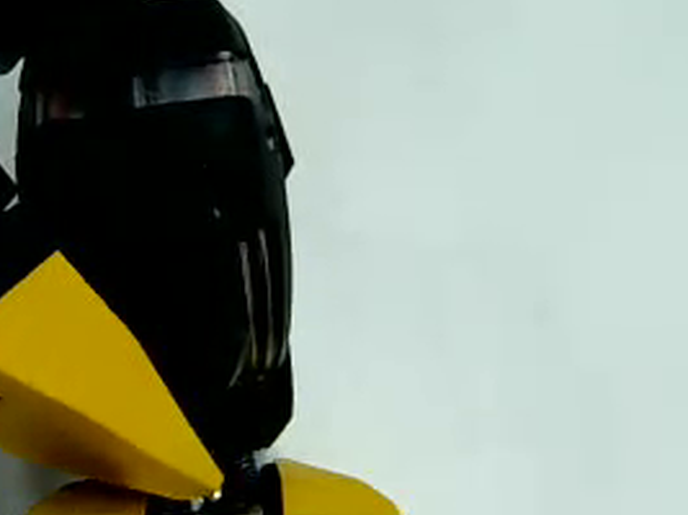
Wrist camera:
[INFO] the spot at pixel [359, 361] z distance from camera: 6 in
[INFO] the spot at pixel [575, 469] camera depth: 6 in
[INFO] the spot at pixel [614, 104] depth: 9 in
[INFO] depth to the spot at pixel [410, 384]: 6 in
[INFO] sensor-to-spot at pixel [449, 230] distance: 7 in
